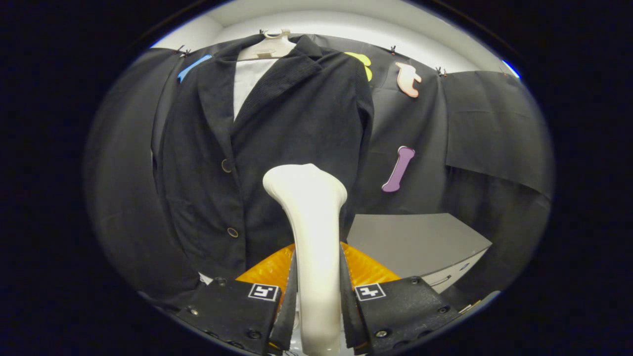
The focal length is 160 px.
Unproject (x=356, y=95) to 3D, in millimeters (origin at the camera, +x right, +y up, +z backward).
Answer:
(60, 170, -228)

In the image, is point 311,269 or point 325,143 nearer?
point 311,269

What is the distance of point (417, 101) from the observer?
65.3 centimetres

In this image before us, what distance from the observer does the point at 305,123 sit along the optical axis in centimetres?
21.8

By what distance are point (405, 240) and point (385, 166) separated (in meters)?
0.486

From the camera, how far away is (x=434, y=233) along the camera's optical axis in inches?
15.40

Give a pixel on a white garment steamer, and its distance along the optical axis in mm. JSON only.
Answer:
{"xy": [309, 217], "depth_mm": 126}

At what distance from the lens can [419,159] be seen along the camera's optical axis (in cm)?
79.8

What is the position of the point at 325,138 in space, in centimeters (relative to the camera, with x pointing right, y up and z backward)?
(0.7, 7.7, -22.8)

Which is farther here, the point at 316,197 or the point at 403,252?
the point at 403,252

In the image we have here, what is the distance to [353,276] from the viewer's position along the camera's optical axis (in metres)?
0.085

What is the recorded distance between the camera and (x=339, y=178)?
24.2 cm

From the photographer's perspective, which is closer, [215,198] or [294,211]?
[294,211]

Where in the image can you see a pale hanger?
(269, 47)

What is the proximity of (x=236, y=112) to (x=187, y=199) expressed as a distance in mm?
188

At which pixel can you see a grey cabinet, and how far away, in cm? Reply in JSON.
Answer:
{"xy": [421, 242], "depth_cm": 34.8}

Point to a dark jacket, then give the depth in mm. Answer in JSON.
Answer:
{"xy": [277, 148], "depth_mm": 219}

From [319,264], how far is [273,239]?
163mm

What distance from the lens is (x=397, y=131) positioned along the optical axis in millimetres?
698

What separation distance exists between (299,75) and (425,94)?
0.878 m

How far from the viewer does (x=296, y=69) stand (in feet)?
0.617
